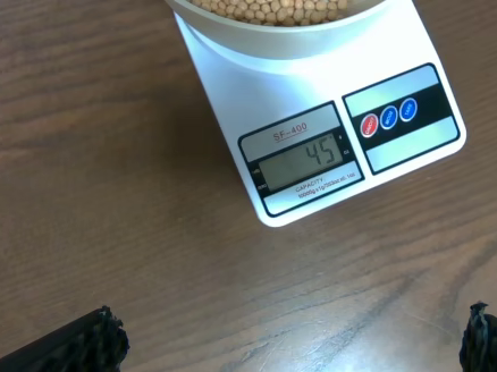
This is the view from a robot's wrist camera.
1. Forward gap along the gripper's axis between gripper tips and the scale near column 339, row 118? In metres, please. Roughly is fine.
0.17 m.
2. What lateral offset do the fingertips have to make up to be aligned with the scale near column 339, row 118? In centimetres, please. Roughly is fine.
3 cm to the right.
